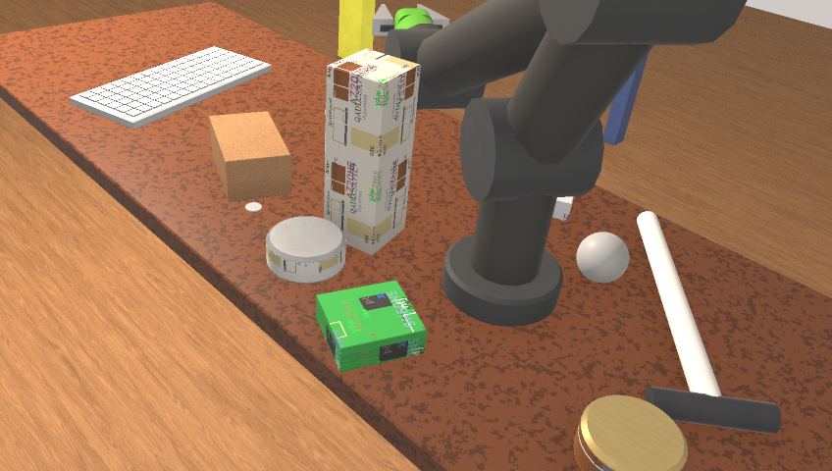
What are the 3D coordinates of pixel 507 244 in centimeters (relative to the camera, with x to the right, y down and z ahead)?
(8.9, 0.9, 66.7)

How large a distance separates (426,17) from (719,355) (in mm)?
567

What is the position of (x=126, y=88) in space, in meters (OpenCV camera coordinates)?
(-0.440, -0.223, 1.041)

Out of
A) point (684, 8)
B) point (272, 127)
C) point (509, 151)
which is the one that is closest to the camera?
point (684, 8)

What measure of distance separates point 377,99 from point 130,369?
3.456ft

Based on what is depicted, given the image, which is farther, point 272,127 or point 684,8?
point 272,127

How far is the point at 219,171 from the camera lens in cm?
88.3

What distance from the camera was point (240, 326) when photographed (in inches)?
62.78

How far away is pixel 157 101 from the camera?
1.02 metres

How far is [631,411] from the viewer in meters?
0.57

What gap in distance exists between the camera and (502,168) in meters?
0.60

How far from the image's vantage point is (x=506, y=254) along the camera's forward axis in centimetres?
67.3

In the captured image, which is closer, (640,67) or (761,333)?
(761,333)

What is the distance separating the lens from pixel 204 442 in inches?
51.99

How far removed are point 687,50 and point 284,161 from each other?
11.056 ft

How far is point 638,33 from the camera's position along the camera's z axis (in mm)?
444

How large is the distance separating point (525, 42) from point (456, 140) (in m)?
0.48
